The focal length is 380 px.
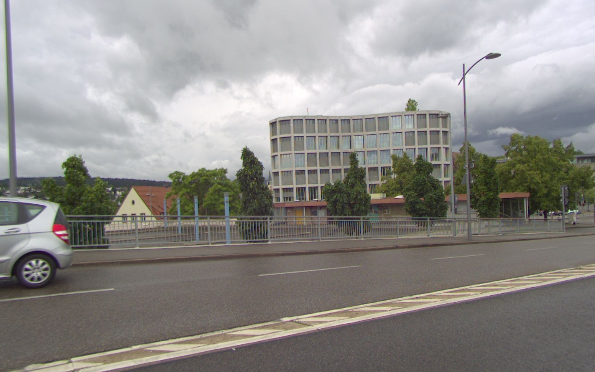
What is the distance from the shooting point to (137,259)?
972 cm

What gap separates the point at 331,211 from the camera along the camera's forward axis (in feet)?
63.0

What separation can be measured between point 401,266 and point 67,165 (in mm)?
10536

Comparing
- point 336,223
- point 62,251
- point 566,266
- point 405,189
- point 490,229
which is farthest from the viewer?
point 490,229

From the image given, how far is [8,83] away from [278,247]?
332 inches

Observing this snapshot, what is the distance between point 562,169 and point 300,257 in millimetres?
56307

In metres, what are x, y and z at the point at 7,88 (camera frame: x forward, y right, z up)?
(8.70, -6.91, 2.25)

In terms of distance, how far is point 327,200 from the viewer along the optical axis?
1860 centimetres

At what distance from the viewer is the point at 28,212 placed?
21.1 ft

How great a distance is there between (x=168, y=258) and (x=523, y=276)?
8.34 m

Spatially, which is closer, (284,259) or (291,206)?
(284,259)

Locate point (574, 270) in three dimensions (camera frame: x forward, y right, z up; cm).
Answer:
(831, 586, -173)

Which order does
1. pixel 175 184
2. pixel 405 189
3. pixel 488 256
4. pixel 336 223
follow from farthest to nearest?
pixel 175 184 > pixel 405 189 > pixel 336 223 > pixel 488 256

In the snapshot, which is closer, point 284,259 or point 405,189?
point 284,259

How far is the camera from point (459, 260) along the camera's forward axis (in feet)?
34.6

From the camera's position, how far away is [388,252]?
12.3m

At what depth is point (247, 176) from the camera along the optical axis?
15.0 metres

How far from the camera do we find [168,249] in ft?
36.3

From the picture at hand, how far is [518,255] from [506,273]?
4.34 m

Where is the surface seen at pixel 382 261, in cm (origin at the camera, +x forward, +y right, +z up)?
(1028, 228, -197)

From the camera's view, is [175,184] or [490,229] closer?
[490,229]

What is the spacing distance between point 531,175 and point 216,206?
4014cm

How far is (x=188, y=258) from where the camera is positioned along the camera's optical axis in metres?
10.4
